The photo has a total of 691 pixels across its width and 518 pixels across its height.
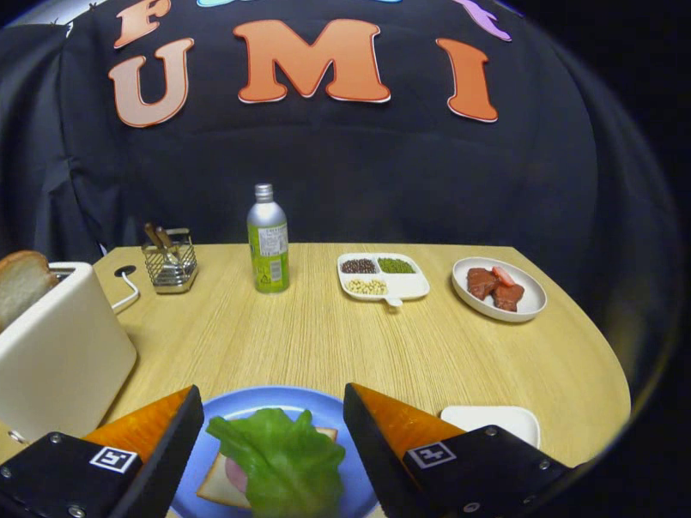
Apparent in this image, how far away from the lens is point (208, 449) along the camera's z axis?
0.177 meters

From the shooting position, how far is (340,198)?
698 mm

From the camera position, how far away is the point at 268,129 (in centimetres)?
59.7

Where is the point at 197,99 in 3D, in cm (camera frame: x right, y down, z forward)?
(-33.4, -48.0, 53.3)

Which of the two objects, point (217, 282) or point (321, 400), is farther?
point (217, 282)

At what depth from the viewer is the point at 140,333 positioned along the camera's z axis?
319 mm

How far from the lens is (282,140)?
2.013 feet

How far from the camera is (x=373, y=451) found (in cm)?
8.7

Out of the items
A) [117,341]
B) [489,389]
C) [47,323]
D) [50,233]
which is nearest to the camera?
[47,323]

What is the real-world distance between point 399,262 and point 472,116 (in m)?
0.497

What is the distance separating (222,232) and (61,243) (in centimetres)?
54.3

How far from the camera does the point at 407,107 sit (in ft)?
1.911

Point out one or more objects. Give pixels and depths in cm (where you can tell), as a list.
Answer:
- metal bottle [267, 240]: 41.6 cm
- blue plate [239, 403]: 22.9 cm
- leafy greens [284, 464]
- wooden table [317, 334]: 37.9 cm
- white tray [502, 420]
- white toaster [45, 355]: 11.2 cm

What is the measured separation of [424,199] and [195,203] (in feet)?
2.032

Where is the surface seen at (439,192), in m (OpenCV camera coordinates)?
(0.255, -0.199, 0.701)

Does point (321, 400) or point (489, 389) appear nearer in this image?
point (321, 400)

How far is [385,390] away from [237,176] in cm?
63.9

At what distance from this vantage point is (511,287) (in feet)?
1.601
